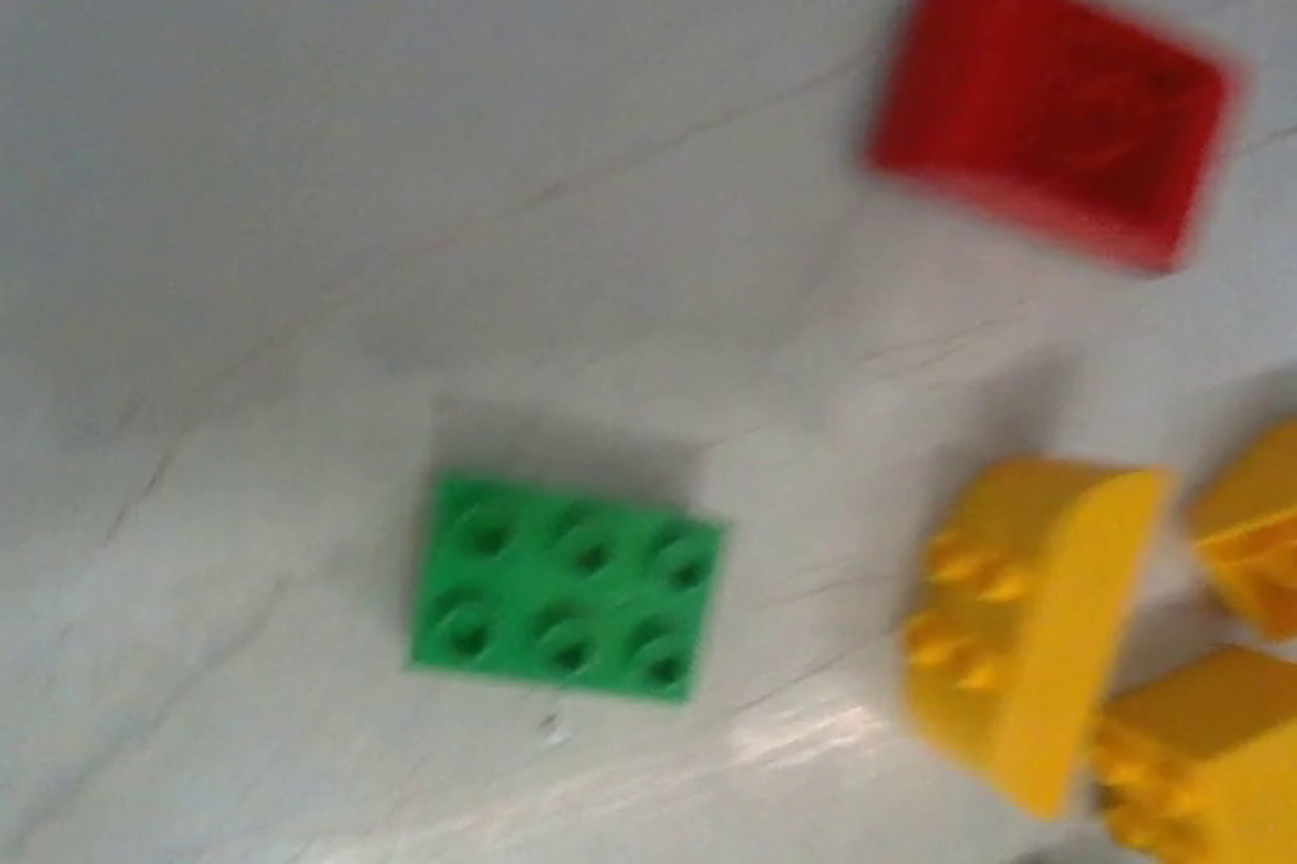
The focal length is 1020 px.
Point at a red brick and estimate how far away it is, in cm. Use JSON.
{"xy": [1049, 118], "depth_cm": 16.5}
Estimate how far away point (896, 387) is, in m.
0.191
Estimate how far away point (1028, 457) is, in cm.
19.4
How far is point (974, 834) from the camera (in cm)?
21.2
